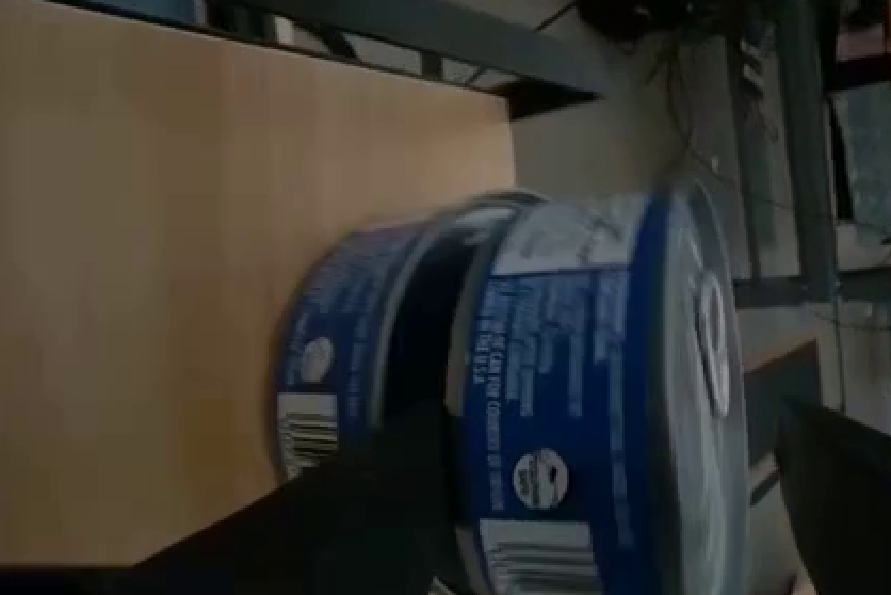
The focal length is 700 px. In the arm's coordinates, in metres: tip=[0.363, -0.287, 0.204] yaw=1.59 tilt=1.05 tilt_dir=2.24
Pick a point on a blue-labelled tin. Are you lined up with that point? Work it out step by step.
Blue-labelled tin: pixel (563, 423)
Going straight down, the gripper lands at: (614, 427)
Gap right in the picture: about -0.013 m
Gap up in the picture: about 0.000 m
Picture right, in the arm's axes = (cos(yaw), sin(yaw)) = (cos(1.59), sin(1.59)) = (-0.019, 1.000)
Picture up, in the arm's axes = (-sin(yaw), cos(yaw)) = (-1.000, -0.019)
Move = gap right * picture right + gap up * picture up = -0.013 * (-0.019, 1.000) + 0.000 * (-1.000, -0.019) = (0.000, -0.013) m
Goal = tip + move = (0.363, -0.287) + (0.000, -0.013) = (0.363, -0.300) m
Length of the move = sqrt(0.000^2 + (-0.013)^2) = 0.013 m
Lined up (within 0.02 m)? 0.013 < 0.02, so yes
